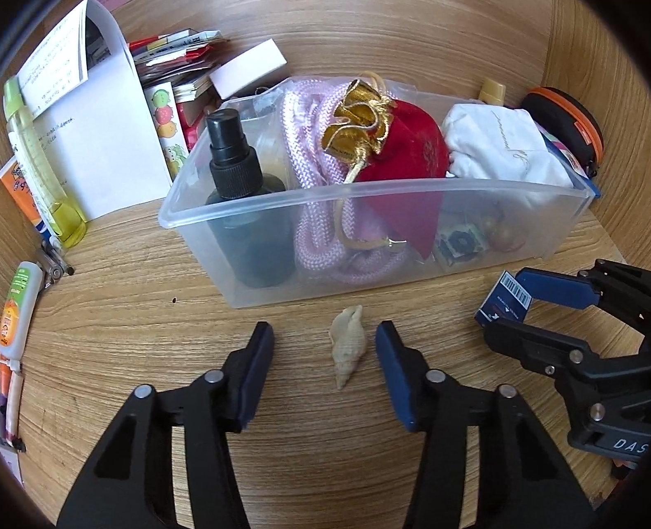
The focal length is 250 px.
Prompt: What depth does the camera see pixel [223, 293] at?
(A) 36 mm (B) 226 mm (C) 122 mm (D) 66 mm
Response: (C)

Prompt: Which lies at the greater depth: pixel [280, 386] or pixel [417, 195]?
(A) pixel [417, 195] (B) pixel [280, 386]
Response: (B)

Prompt: What is the distance between the camera and pixel [218, 333]?
(A) 48 mm (B) 206 mm (C) 127 mm (D) 78 mm
Response: (C)

Prompt: Which has the lower depth value, pixel [323, 96] or pixel [455, 132]?
(A) pixel [455, 132] (B) pixel [323, 96]
Response: (B)

Prompt: Pixel [389, 444] — depth?
(A) 177 mm (B) 92 mm
Response: (B)

